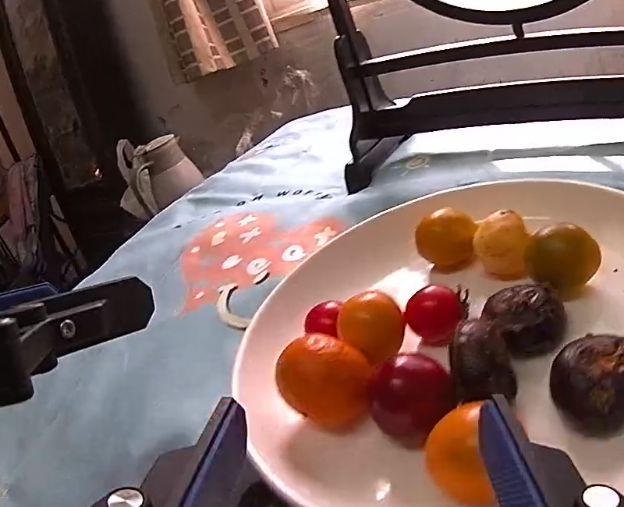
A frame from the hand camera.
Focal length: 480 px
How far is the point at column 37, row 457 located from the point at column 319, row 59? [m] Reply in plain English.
The direct distance between the point at column 37, row 457 and the point at column 319, row 59 works out to 1.118 meters.

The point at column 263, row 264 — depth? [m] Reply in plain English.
The range from the camera to the point at column 263, row 264 is 0.389 meters.

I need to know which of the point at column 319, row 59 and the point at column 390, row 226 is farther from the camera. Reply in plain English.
From the camera's viewpoint, the farther of the point at column 319, row 59 and the point at column 390, row 226 is the point at column 319, row 59.

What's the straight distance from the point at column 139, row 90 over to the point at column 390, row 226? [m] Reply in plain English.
The direct distance between the point at column 139, row 90 and the point at column 390, row 226 works out to 1.493 meters.

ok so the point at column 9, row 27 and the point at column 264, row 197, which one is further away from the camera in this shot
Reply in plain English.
Between the point at column 9, row 27 and the point at column 264, row 197, the greater distance from the camera belongs to the point at column 9, row 27.

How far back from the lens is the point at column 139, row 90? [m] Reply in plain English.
In camera coordinates, the point at column 139, row 90 has a depth of 1.546 meters.

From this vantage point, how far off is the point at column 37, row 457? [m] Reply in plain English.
The camera sees the point at column 37, row 457 at a depth of 0.287 meters.

